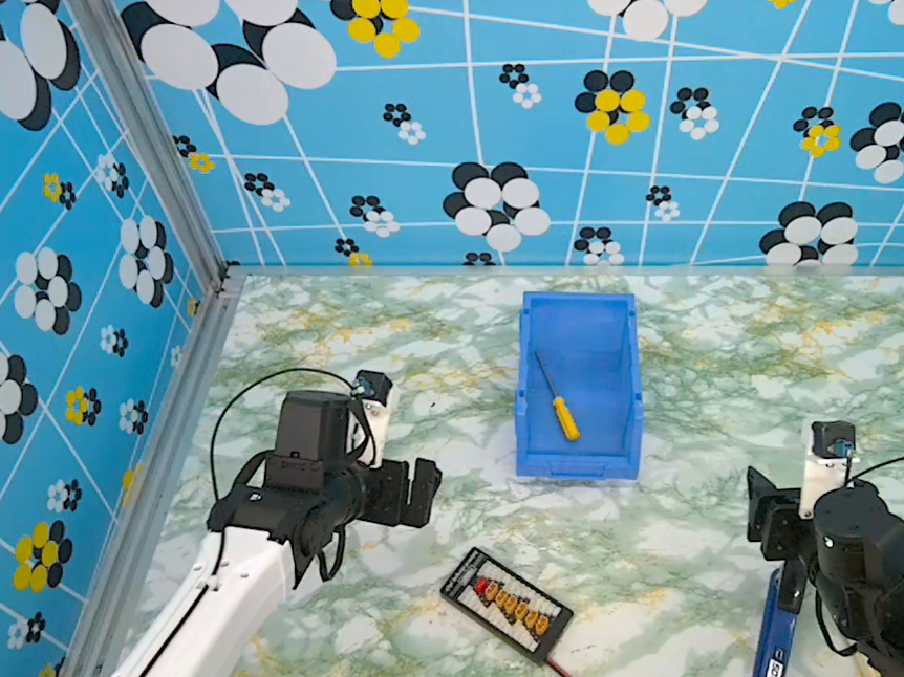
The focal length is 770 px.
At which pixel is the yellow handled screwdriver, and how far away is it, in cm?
(564, 416), 103.9 cm
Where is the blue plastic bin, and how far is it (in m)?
(582, 417), 1.069 m
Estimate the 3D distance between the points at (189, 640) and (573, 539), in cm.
53.0
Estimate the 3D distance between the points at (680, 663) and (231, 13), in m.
0.933
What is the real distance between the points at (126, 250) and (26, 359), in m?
0.241
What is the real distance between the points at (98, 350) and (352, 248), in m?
0.409
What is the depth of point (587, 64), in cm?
100.7
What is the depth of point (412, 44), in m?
0.985
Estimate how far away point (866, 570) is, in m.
0.603
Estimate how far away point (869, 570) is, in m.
0.600
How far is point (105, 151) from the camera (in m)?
0.984
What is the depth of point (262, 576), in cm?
54.9
